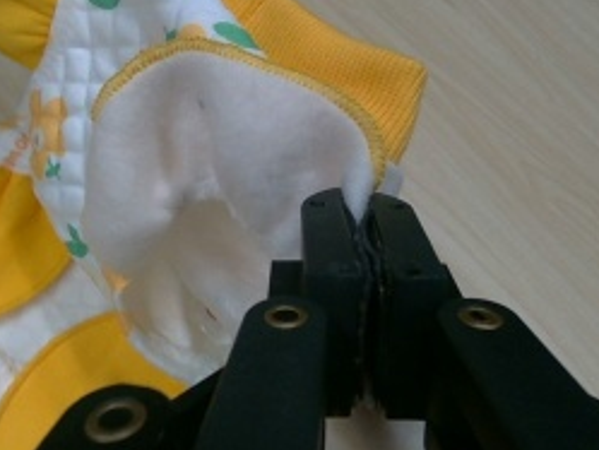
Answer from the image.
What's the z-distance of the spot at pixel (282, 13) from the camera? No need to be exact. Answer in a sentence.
It's about 124 mm away.
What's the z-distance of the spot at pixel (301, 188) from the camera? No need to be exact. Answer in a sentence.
It's about 103 mm away.
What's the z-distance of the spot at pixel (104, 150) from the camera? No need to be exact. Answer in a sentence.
It's about 116 mm away.
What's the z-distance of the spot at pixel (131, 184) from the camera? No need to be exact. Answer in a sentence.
It's about 121 mm away.
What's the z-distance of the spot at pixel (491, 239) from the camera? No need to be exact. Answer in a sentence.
It's about 262 mm away.
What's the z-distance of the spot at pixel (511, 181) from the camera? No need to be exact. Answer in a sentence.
It's about 278 mm away.
